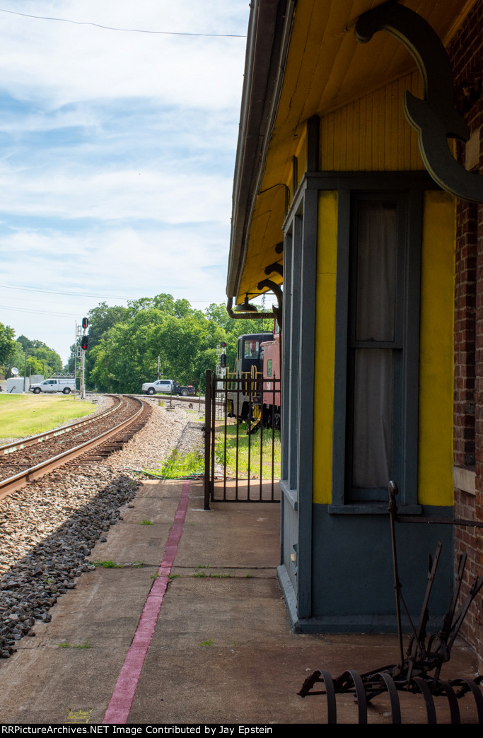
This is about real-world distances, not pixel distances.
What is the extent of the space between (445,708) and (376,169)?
3.38 metres

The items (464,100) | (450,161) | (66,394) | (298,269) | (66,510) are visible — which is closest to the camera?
(450,161)

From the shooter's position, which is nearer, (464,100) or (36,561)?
(464,100)

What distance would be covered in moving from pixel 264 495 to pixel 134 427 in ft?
41.4

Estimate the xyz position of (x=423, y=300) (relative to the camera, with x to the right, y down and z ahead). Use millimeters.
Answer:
(1264, -478, 4582)

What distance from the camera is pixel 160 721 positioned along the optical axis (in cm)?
328

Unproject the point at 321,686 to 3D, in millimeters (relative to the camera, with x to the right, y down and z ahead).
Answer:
(452, 1799, 3744)

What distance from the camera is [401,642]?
9.16 feet

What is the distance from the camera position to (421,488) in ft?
15.0

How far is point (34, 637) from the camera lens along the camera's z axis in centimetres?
443

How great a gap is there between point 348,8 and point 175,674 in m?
3.82

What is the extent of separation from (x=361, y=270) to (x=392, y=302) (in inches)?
12.4

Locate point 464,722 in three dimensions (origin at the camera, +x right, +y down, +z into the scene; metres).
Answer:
(1.08, 1.71, 3.19)

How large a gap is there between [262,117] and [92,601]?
3.77m

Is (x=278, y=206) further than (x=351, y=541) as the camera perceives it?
Yes

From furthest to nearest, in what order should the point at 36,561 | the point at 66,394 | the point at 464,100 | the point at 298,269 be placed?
the point at 66,394 > the point at 36,561 > the point at 298,269 > the point at 464,100

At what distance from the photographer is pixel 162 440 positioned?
19.8 m

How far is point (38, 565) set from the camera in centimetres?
616

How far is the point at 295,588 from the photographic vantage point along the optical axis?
194 inches

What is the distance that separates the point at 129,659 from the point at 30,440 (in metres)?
14.6

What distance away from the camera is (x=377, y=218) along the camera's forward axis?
4.72 metres

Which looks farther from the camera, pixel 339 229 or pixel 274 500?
pixel 274 500

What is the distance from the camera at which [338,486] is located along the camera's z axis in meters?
4.54
